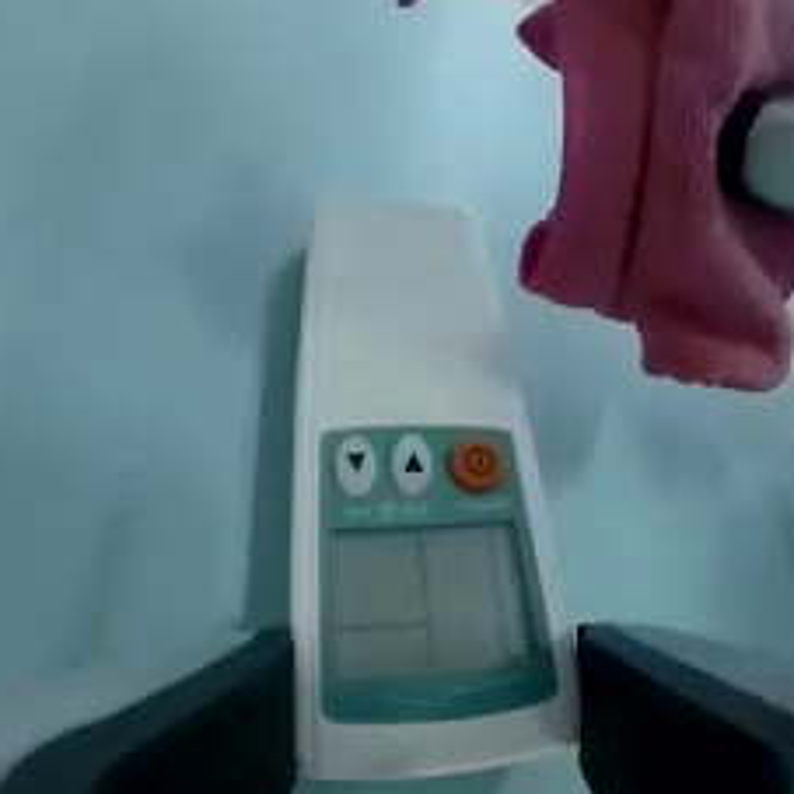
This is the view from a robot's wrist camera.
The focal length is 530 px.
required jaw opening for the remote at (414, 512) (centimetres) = 5.0
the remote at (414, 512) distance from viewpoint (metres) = 0.100
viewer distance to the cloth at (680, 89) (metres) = 0.087
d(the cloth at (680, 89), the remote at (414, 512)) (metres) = 0.095
